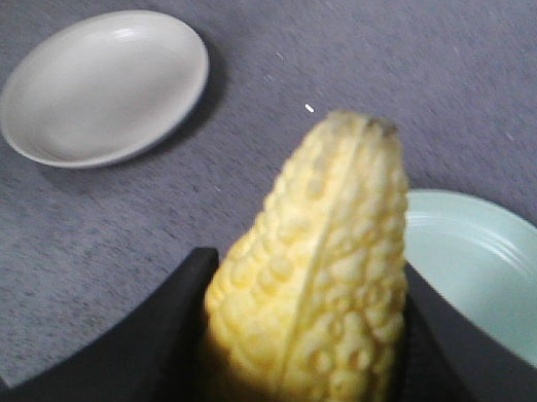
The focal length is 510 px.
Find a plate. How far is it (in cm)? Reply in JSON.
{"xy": [106, 87], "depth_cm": 50.8}
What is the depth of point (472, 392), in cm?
6.5
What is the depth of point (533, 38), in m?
0.482
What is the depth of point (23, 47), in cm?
57.5
